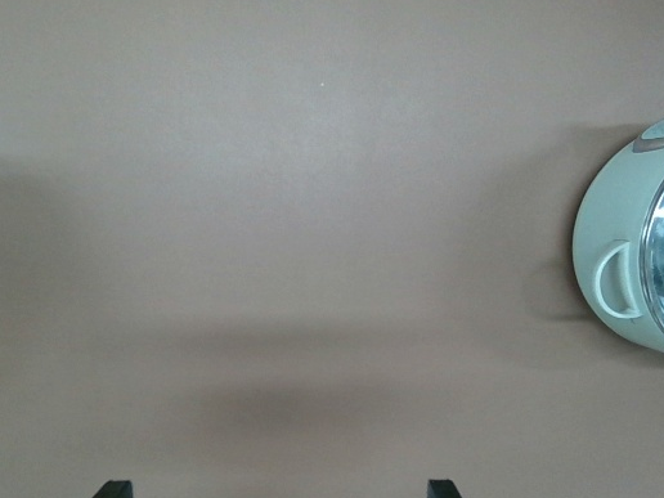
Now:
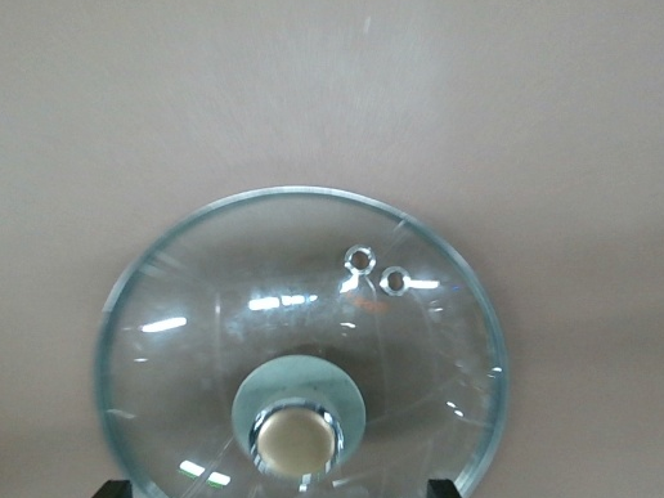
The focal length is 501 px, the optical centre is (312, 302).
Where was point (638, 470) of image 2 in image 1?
[435, 333]
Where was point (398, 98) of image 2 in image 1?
[331, 120]
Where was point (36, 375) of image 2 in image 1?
[127, 230]
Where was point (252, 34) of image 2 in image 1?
[268, 79]
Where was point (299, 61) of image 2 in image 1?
[287, 95]
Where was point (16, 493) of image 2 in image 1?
[99, 296]
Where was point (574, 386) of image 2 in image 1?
[404, 280]
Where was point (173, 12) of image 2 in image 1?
[232, 63]
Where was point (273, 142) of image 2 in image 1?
[269, 131]
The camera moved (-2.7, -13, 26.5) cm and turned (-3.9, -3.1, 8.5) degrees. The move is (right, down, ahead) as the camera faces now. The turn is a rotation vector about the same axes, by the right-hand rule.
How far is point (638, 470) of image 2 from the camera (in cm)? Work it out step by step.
Same point in image 1: (435, 333)
Lens distortion: small
Corrected for the turn = (435, 333) rotated by (3.9, 3.1, -8.5) degrees = (465, 278)
Parallax in y = 278 − 470 = -192 px
Pixels from centre = 278 − 302 = -24 px
Depth = (focal length × move down − pixels from centre × move ahead) ÷ parallax = (501 × (-13) − (-24) × 26.5) ÷ (-192) = (-6513 − (-636)) ÷ (-192) = -5877 ÷ (-192) = 30.6 cm
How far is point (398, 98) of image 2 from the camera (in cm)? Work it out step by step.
Same point in image 1: (331, 120)
Lens distortion: small
Corrected for the turn = (331, 120) rotated by (3.9, 3.1, -8.5) degrees = (328, 77)
Parallax in x = 328 − 398 = -70 px
Pixels from centre = 328 − 312 = 16 px
Depth = (focal length × move right − pixels from centre × move ahead) ÷ parallax = (501 × (-2.7) − 16 × 26.5) ÷ (-70) = (-1352.7 − 424) ÷ (-70) = -1776.7 ÷ (-70) = 25.4 cm
